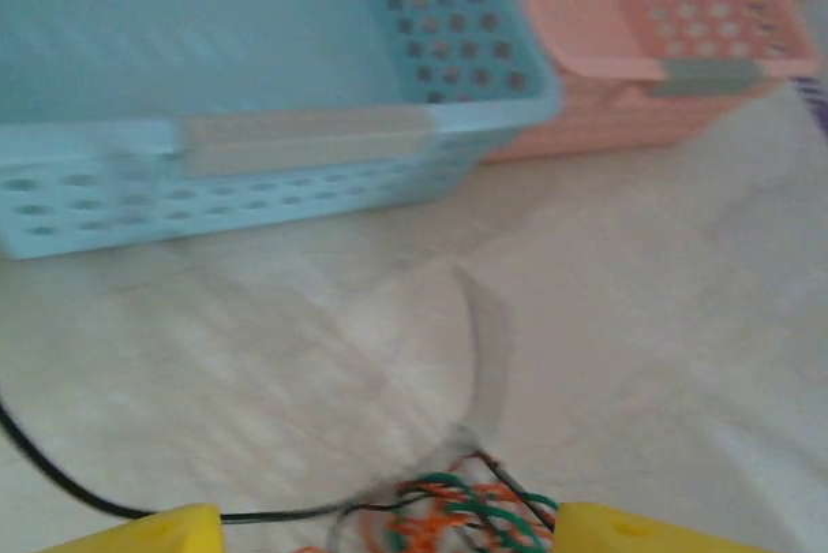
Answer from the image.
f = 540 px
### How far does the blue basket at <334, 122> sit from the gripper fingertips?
About 12.0 centimeters straight-line.

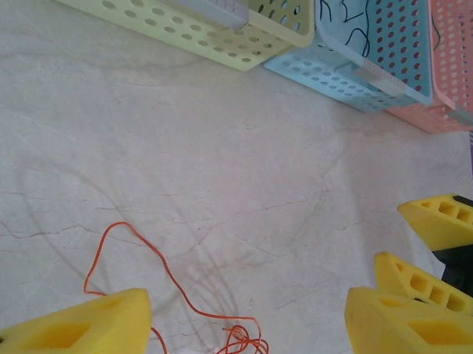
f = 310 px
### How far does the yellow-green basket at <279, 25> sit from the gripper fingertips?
About 19.9 centimeters straight-line.

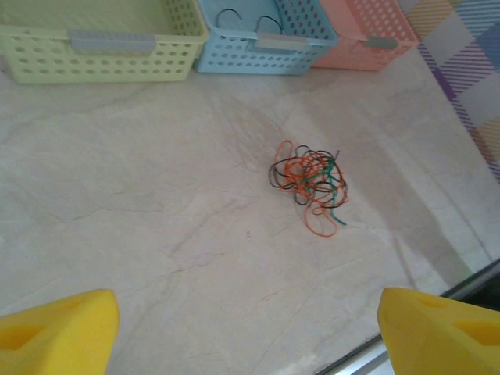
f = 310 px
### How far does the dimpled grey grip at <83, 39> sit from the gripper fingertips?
About 29.7 centimeters straight-line.

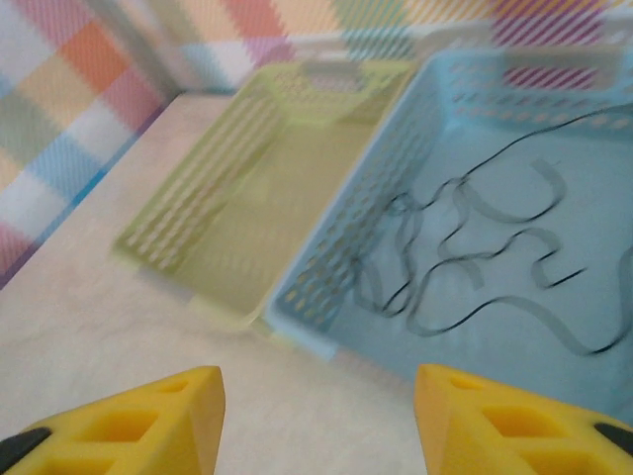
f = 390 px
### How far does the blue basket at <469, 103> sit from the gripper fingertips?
About 35.9 centimeters straight-line.

